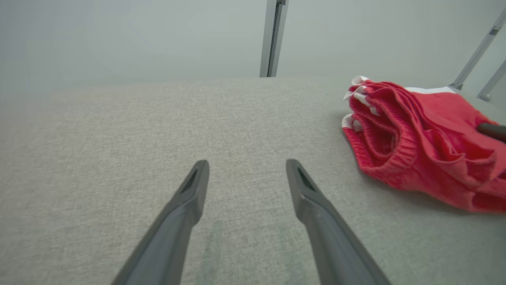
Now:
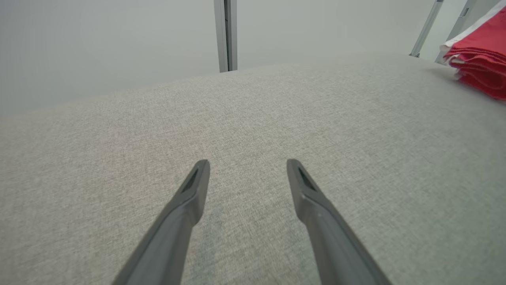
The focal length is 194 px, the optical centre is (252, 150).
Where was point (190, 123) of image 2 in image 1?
[239, 117]
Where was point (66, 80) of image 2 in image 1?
[129, 65]
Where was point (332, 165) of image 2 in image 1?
[350, 168]
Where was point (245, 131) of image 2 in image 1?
[282, 130]
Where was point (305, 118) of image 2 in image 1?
[333, 128]
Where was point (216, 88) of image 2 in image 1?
[260, 92]
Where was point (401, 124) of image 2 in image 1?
hidden
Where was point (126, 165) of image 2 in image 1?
[191, 140]
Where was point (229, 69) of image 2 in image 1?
[268, 75]
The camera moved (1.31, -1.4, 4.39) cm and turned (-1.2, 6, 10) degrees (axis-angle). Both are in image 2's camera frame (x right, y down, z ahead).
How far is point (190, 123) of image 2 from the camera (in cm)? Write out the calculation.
In image 1: (239, 117)
Lens distortion: small
Without the rotation = (239, 117) rotated by (1.2, -6, -10) degrees = (212, 117)
Disparity in x = 212 − 190 = 22 px
Pixels from centre = 212 − 252 = -40 px
Depth = (focal length × move right − pixels from centre × move ahead) / disparity = (194 × 1.31 − (-40) × 4.39) / 22 = (254.14 − (-175.6)) / 22 = 429.74 / 22 = 19.5 cm
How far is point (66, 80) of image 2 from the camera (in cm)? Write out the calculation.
In image 1: (129, 65)
Lens distortion: too large to triangulate
Estimated depth ≈ 45.5 cm
